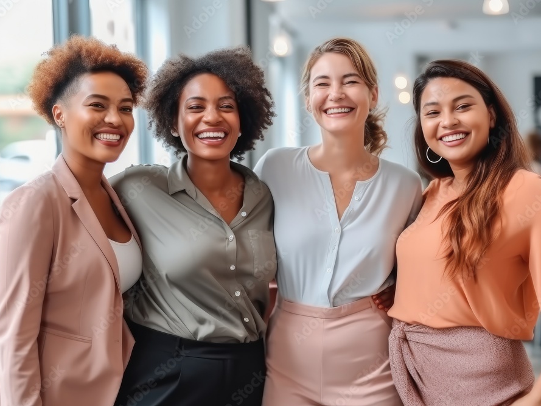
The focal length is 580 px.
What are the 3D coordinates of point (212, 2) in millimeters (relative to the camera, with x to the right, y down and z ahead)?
(-448, -1557, 4540)

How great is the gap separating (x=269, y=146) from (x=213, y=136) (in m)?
4.27

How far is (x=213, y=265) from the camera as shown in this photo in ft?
6.35

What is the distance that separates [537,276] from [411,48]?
5852 millimetres

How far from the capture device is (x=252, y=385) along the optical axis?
6.65ft

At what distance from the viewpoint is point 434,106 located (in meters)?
1.97

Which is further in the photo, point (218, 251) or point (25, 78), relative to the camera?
point (25, 78)

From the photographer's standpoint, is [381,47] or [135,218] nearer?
[135,218]

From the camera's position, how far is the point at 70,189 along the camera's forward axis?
1.77 m

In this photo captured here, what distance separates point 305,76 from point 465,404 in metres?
1.33

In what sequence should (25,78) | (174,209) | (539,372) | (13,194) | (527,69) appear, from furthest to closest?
(527,69) > (539,372) > (25,78) > (174,209) > (13,194)

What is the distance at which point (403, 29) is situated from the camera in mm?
7050

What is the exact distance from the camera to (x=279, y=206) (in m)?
2.18

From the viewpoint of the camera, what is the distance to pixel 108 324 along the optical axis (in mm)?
1766

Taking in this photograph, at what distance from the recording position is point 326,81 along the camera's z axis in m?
2.18

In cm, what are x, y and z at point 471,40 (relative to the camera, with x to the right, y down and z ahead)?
(240, -194, 694)

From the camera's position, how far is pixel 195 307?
1919mm

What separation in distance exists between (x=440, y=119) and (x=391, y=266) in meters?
0.54

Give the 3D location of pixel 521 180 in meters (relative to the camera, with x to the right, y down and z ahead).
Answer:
(0.79, -0.07, 1.81)

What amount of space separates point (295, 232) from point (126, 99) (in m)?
0.73

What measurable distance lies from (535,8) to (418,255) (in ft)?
19.5

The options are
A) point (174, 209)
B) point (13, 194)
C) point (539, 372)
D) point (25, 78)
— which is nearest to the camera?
point (13, 194)

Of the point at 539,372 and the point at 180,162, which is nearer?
the point at 180,162
